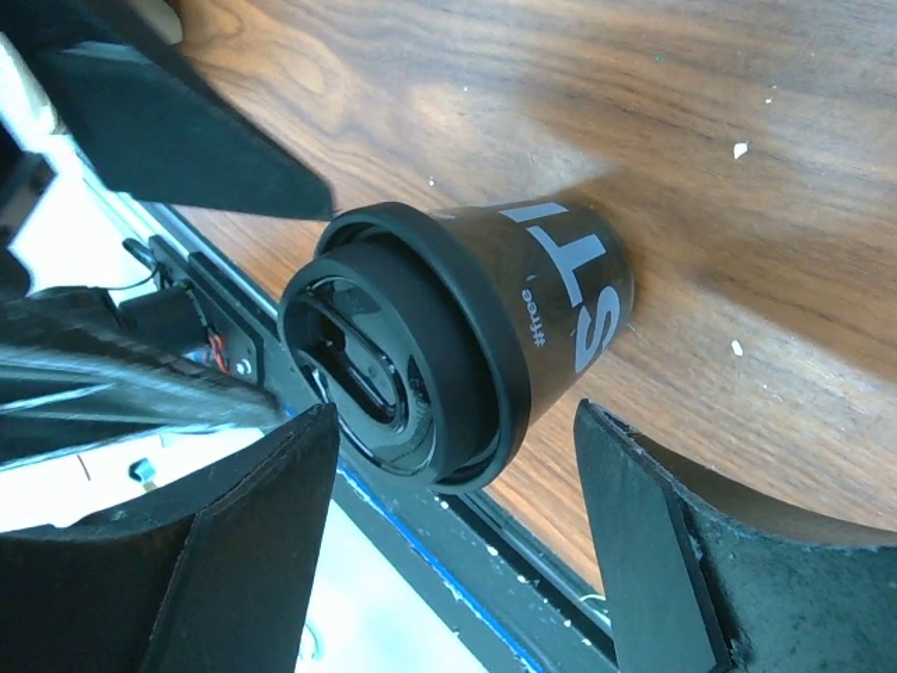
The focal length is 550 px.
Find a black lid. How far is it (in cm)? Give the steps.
Pixel: (384, 344)
Edges: (328, 252), (457, 467)
Apparent size = √((457 − 328)² + (467 − 252)²) = 251 px
Actual size ≈ 6.5 cm
Distance = focal length × actual size ÷ apparent size = 550 × 6.5 ÷ 251 = 14.2 cm
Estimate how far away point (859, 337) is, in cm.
16.1
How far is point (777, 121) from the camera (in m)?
0.156
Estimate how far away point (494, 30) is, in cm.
20.8
